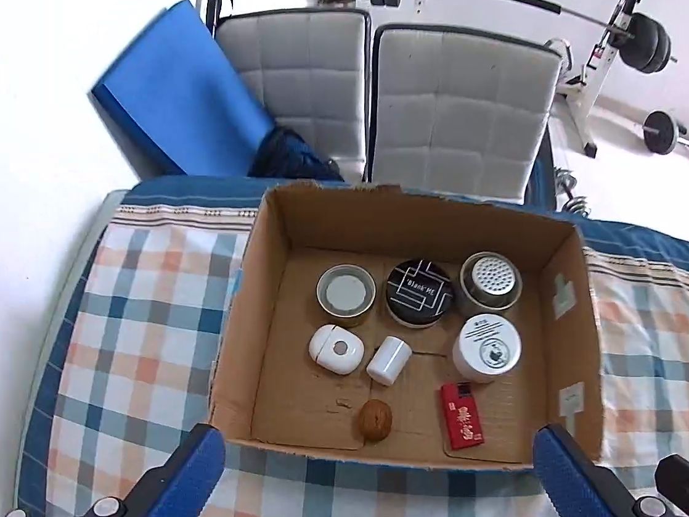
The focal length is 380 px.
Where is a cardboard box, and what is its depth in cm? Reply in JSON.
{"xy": [273, 398], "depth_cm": 36.9}
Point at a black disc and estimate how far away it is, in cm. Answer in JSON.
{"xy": [659, 142], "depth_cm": 157.8}
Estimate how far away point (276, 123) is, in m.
0.844
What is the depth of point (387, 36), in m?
0.561
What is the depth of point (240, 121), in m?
0.733
